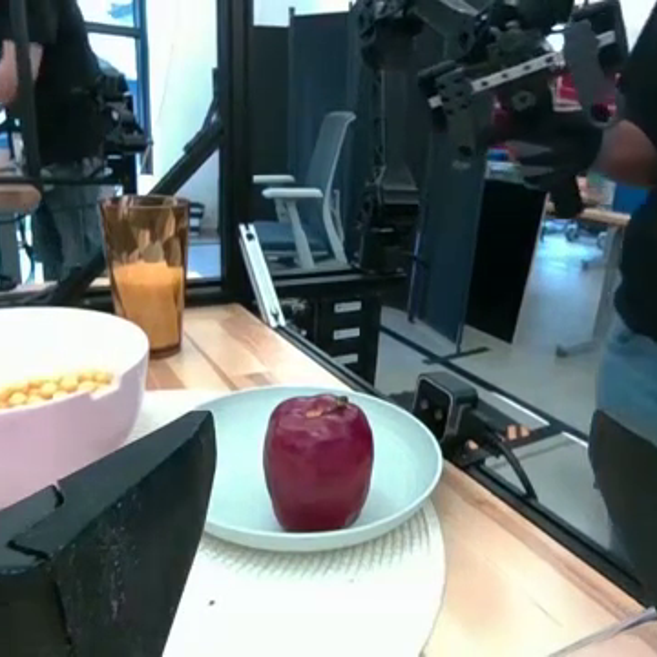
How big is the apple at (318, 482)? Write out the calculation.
Real size ≈ 7.8 cm
Endpoints: (318, 396), (318, 530)
Size in pixels = 530 − 396 = 134 px
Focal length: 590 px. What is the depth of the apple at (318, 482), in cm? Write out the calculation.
Depth = focal length × real size / size in pixels = 590 × 7.8 / 134 = 34.3 cm
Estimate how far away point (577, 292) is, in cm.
387.9
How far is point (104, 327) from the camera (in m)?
0.448
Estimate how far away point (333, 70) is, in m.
3.502
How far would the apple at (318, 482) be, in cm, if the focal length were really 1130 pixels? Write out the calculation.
Depth = focal length × real size / size in pixels = 1130 × 7.8 / 134 = 65.8 cm
